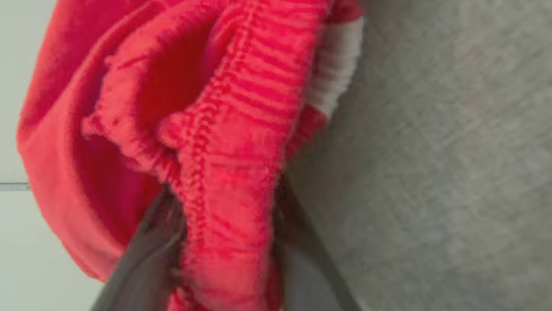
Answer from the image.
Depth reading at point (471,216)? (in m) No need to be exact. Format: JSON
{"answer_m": 0.08}

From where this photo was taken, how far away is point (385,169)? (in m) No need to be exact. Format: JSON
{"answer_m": 0.09}

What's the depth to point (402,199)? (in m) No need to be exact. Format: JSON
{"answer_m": 0.09}

